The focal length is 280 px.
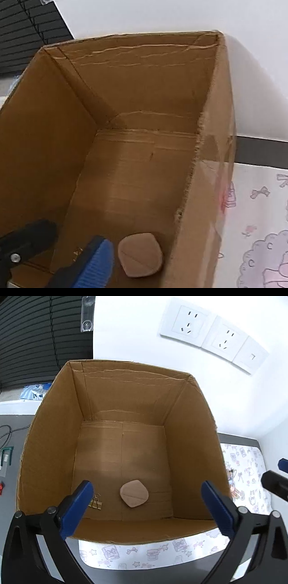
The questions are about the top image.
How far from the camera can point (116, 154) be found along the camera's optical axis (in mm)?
504

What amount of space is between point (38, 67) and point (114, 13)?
147mm

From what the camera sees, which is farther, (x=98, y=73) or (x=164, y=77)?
(x=98, y=73)

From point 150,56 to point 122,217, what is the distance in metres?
0.25

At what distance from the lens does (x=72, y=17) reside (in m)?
0.35

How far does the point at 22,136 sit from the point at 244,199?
342mm

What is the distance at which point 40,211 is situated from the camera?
0.42 metres

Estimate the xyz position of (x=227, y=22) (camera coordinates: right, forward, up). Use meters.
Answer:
(0.085, 0.279, 0.136)

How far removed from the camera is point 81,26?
36.1cm

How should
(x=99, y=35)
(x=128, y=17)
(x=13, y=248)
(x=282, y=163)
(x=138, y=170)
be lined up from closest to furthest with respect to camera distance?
(x=13, y=248) < (x=128, y=17) < (x=99, y=35) < (x=282, y=163) < (x=138, y=170)

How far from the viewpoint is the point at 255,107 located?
15.07 inches

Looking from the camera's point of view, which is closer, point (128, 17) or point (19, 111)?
point (128, 17)

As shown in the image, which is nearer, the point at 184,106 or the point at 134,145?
the point at 184,106

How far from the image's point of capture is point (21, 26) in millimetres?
459

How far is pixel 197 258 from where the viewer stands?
0.23 meters

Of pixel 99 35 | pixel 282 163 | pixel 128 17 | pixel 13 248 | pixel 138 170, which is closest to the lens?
pixel 13 248

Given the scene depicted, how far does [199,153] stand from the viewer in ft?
0.68

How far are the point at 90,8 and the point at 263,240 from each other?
39.1 cm

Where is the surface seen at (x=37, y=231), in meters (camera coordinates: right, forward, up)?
(-0.067, 0.157, -0.050)

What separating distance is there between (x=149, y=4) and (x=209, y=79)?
124mm

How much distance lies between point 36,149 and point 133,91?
17.4cm

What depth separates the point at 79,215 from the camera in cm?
46.5

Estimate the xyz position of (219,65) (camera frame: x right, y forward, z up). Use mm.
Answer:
(70, 255, 77)
